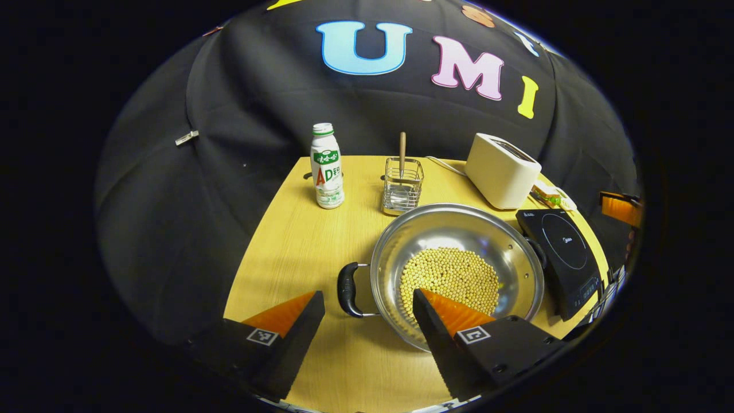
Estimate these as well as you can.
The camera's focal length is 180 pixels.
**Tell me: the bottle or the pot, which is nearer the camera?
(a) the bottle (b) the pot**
b

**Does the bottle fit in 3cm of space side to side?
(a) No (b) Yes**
a

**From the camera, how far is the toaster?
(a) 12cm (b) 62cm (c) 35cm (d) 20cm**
c

